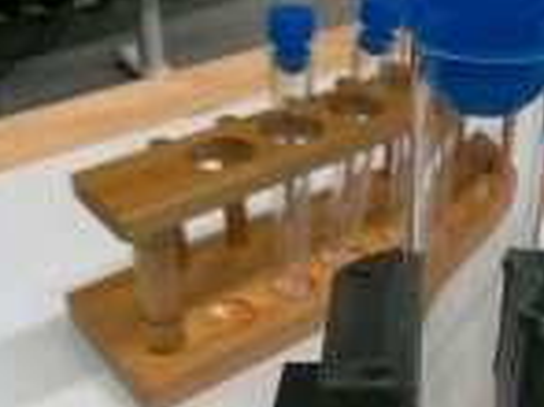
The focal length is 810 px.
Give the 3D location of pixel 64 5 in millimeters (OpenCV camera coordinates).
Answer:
(-543, -523, 2328)

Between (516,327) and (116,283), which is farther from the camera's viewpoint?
(116,283)

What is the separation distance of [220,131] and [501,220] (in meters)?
0.23

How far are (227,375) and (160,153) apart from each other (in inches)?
3.47

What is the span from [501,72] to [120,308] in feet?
0.91

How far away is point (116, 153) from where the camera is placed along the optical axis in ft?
1.49

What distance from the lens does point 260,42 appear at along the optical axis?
2.19 m

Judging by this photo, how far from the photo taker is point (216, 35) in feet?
7.33

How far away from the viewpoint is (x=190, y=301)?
1.066ft

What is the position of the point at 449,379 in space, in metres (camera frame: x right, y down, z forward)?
(0.018, 0.018, 0.079)

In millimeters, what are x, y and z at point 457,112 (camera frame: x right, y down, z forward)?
(15, -7, 64)

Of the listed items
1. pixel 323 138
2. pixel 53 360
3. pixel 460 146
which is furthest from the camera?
pixel 53 360

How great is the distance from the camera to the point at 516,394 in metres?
0.08

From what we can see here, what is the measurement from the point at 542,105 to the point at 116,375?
0.27 m

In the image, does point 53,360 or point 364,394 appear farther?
point 53,360

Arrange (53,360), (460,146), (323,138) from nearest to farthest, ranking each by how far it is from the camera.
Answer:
(460,146) < (323,138) < (53,360)

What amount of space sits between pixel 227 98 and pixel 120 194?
11.90 inches

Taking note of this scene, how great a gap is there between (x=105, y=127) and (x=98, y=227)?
0.14 m

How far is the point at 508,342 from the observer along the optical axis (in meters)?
0.08

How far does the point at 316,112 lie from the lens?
304mm

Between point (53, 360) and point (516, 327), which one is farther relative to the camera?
point (53, 360)

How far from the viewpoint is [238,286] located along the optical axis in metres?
0.33

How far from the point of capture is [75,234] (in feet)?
1.28
